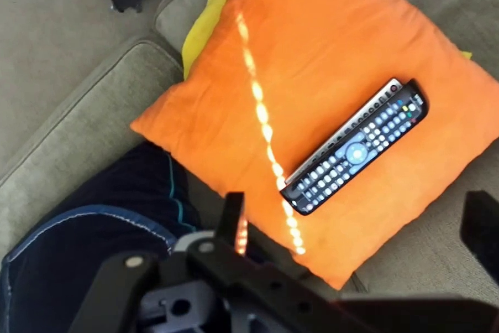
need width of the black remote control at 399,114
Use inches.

2 in

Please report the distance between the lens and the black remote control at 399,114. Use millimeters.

487 mm

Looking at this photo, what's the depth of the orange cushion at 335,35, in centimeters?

49 cm

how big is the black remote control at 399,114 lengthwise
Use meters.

0.21 m

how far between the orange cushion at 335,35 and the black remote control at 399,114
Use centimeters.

12 cm

